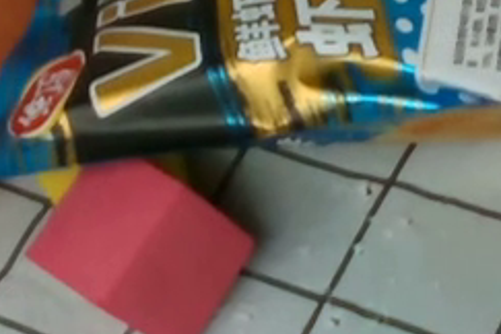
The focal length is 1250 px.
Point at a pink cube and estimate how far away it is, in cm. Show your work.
Pixel: (132, 240)
Opposite edges: (66, 195), (222, 299)
Size in pixels = sqrt((222 - 66)^2 + (299 - 195)^2) = 187 px
True size: about 4.8 cm
Distance from the camera = focal length * true size / size in pixels = 1250 * 4.8 / 187 = 32.1 cm
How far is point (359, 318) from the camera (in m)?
0.32
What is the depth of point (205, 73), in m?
0.30
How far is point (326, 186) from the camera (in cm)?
34.4
